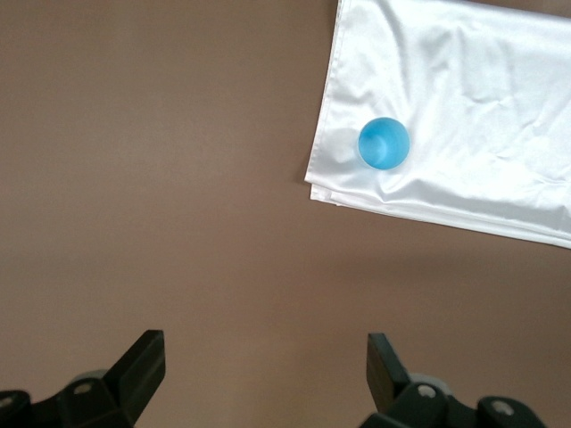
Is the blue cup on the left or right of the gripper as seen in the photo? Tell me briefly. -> I'd say right.
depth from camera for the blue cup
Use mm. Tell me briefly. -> Roughly 495 mm.
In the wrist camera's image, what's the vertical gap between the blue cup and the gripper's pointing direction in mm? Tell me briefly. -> Go 138 mm up.
